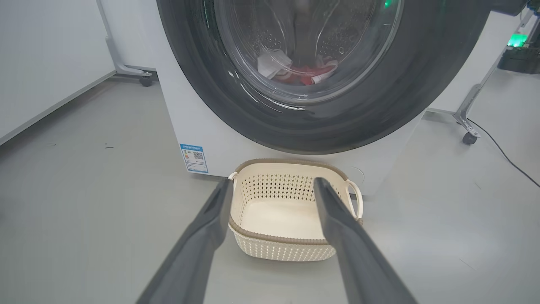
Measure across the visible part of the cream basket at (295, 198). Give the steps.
Real span ≈ 22.1 cm
Edge pixels: (295, 160), (295, 261)
Span in pixels = 261 − 160 = 101 px
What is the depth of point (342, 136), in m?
0.41
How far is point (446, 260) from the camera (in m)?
0.48
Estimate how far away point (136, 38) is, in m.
0.98
